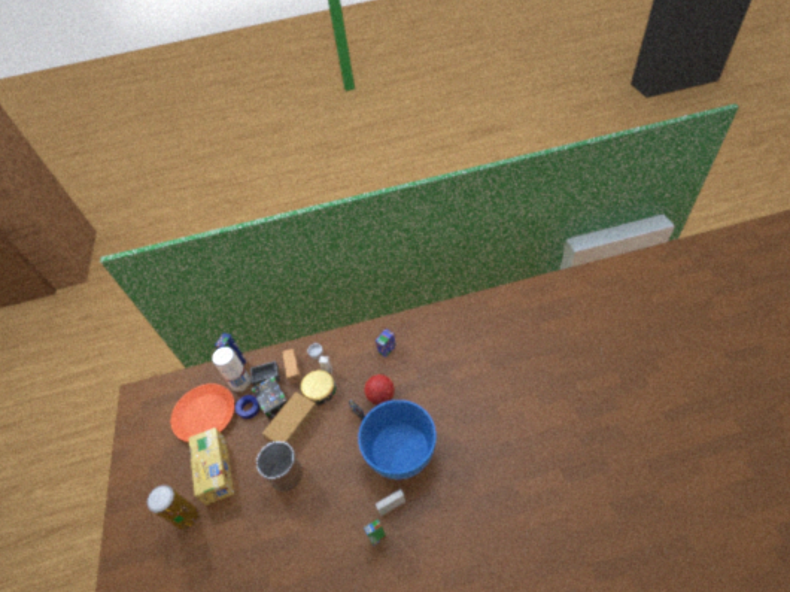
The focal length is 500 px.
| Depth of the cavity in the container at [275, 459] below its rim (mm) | 90 |
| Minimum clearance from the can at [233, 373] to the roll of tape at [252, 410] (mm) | 28 |
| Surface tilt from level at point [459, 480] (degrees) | 0 |
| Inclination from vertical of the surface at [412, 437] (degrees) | 89 |
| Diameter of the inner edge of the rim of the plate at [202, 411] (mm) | 153 |
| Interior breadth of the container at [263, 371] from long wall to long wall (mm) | 40 |
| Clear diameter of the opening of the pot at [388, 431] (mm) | 161 |
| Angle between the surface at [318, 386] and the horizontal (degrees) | 1 |
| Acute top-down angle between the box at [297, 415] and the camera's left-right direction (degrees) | 58 |
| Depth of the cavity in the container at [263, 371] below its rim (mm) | 27 |
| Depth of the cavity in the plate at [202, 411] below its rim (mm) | 14 |
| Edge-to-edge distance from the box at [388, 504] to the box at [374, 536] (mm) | 29 |
